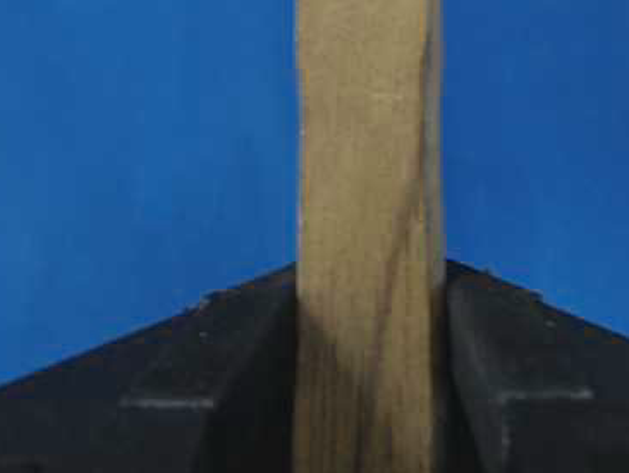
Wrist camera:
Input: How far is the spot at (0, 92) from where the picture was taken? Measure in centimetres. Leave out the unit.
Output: 31.8
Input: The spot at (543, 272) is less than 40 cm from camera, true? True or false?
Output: true
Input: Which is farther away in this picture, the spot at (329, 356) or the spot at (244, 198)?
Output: spot at (244, 198)
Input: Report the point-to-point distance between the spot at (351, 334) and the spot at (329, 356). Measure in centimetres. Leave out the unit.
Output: 0.4
